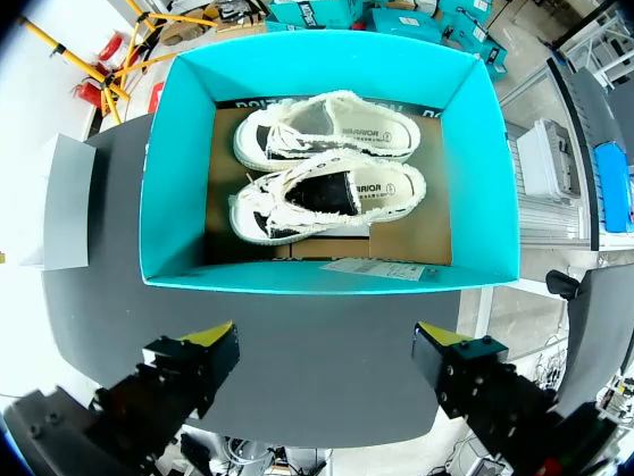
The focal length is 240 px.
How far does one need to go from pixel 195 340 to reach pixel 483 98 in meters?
0.361

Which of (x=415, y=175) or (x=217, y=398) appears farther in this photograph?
(x=217, y=398)

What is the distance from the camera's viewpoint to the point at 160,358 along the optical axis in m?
0.063

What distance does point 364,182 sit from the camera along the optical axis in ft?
1.037

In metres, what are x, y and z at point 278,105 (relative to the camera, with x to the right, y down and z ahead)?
(-0.049, -0.167, 0.265)

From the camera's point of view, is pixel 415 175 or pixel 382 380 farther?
pixel 382 380

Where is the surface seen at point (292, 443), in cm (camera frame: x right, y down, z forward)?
(-5.5, 40.9, 34.4)

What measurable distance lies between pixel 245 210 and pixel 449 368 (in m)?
0.270

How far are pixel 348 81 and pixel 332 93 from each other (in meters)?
0.071

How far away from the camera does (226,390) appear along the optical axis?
0.349m

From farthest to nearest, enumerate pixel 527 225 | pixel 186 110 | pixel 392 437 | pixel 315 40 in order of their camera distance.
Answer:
1. pixel 527 225
2. pixel 392 437
3. pixel 186 110
4. pixel 315 40

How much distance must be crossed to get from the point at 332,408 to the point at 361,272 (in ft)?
0.929

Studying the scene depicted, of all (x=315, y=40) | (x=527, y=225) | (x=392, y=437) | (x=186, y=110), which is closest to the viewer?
(x=315, y=40)

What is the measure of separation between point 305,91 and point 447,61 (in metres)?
0.207

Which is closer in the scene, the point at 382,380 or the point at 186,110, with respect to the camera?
the point at 186,110

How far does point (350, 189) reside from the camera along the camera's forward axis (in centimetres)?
27.1

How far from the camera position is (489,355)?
2.42 inches

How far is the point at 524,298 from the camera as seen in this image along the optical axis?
1.020 metres

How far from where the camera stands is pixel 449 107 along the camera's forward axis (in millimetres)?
295

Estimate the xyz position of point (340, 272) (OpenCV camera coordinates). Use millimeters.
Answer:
(24, 35, 245)

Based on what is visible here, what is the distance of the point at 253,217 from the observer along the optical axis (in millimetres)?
288

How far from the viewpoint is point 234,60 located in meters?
0.237

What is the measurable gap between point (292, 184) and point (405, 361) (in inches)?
12.78
